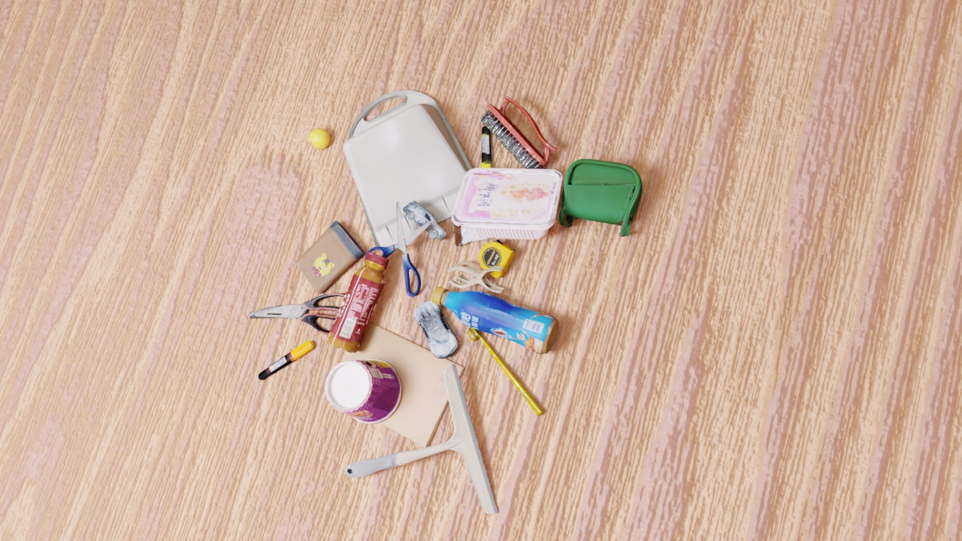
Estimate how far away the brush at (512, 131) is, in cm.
121.0
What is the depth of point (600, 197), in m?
1.115
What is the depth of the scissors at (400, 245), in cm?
121.6
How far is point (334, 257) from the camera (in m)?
1.258
